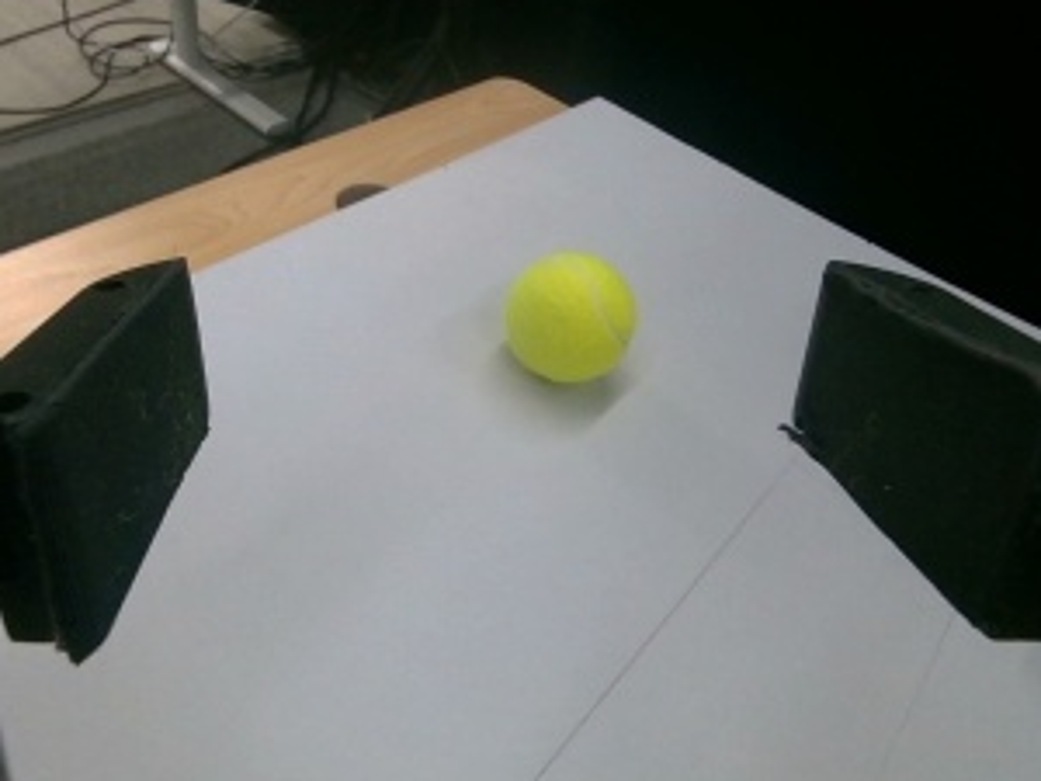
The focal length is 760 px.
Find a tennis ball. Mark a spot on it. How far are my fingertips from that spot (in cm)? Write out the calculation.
Where the fingertips would meet: pixel (486, 335), depth ≈ 10.8 cm
Tennis ball: pixel (570, 300), depth ≈ 36.1 cm
Forward = object depth − fingertip depth = 36.1 − 10.8 = 25.3 cm
Right of the fingertips ≈ 5.1 cm
Down from the fingertips ≈ -2.8 cm
Straight-line distance = √(forward² + right² + down²) = √(25.3² + 5.1² + (-2.8)²) = 26.0 cm
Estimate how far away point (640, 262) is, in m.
0.494
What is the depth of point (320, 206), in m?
0.523
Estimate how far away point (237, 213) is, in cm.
50.2
